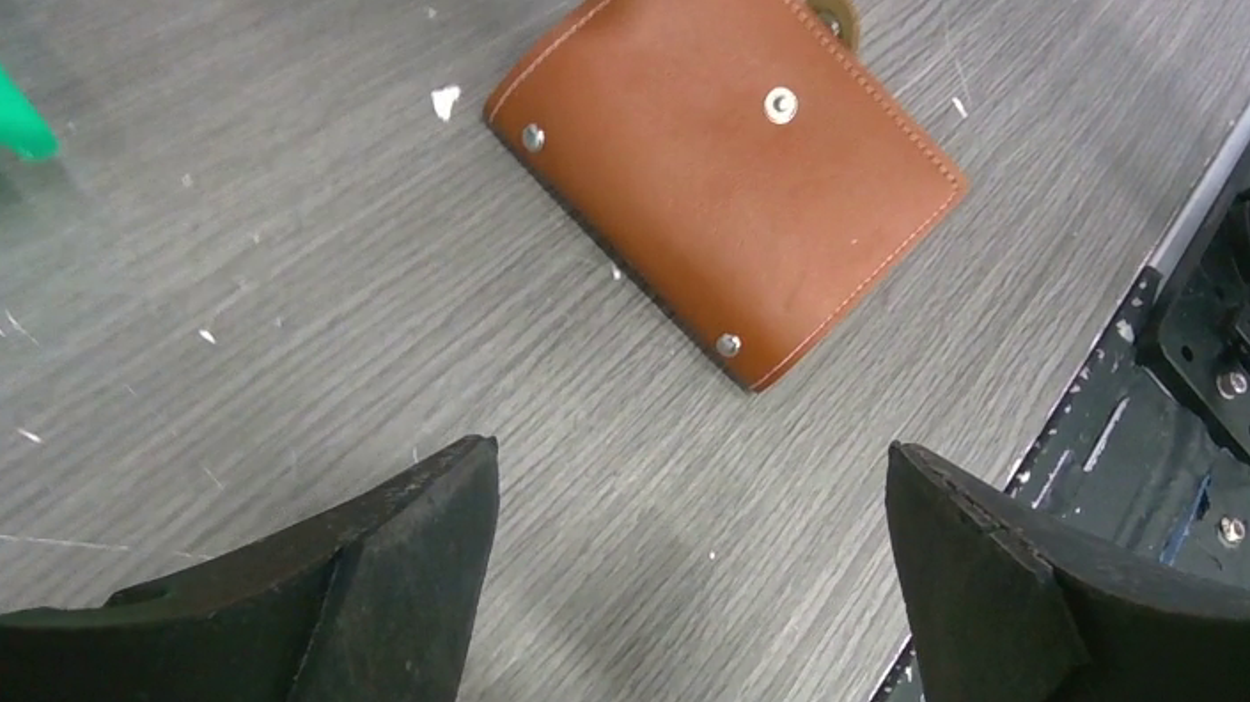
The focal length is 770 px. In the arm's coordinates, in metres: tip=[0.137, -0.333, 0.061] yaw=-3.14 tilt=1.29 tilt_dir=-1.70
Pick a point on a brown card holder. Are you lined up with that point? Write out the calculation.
Brown card holder: pixel (690, 109)
Going straight down, the gripper lands at: (619, 506)
Offset right in the image ≈ 0.003 m
Offset up in the image ≈ 0.096 m
Image right, in the arm's axes = (cos(yaw), sin(yaw)) = (cos(-3.14), sin(-3.14)) = (-1.000, -0.002)
Image up, in the arm's axes = (-sin(yaw), cos(yaw)) = (0.002, -1.000)
Move = offset right × image right + offset up × image up = 0.003 × (-1.000, -0.002) + 0.096 × (0.002, -1.000) = (-0.003, -0.096) m
Goal = tip + move = (0.137, -0.333) + (-0.003, -0.096) = (0.134, -0.429) m
Distance to move = √((-0.003)² + (-0.096)²) = 0.096 m
Lined up (within 0.02 m)? 0.096 ≥ 0.02, so no
